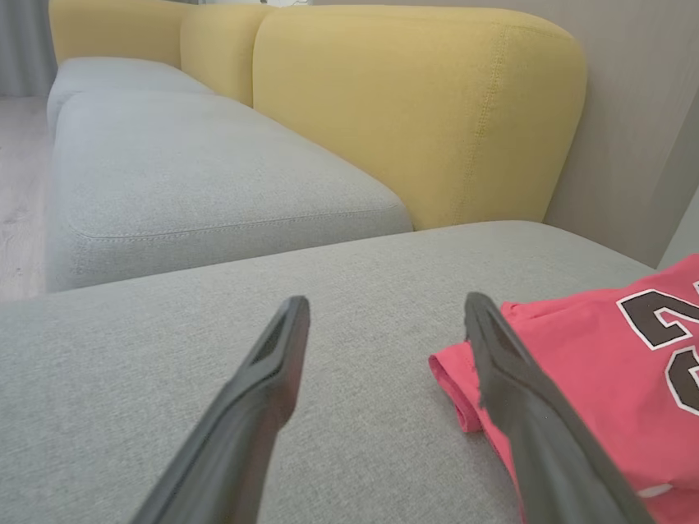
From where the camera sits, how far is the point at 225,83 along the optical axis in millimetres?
1726

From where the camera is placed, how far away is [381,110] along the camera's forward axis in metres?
0.87

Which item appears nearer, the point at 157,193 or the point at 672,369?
the point at 672,369

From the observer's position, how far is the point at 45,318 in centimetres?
31.1

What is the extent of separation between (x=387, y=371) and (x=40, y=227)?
135.5 cm

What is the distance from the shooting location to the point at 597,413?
0.742 ft

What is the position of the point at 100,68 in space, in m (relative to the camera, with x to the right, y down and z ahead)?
(-1.061, -0.828, 1.786)

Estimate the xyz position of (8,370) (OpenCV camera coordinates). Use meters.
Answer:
(-0.209, 0.067, 0.253)

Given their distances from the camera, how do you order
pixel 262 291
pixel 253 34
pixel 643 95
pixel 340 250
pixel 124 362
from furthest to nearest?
1. pixel 253 34
2. pixel 643 95
3. pixel 340 250
4. pixel 262 291
5. pixel 124 362

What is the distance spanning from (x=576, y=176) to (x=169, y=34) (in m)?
2.49

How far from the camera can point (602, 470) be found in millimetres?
56

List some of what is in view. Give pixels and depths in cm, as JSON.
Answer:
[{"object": "yellow backrest", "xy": [417, 98], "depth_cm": 77.2}, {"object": "garment", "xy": [680, 395], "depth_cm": 22.4}]

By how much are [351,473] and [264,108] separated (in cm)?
144.8

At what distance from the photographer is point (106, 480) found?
194 mm

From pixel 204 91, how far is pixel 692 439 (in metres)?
1.80

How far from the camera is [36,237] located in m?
1.17

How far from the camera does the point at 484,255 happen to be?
470mm

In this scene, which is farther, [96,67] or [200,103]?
[96,67]
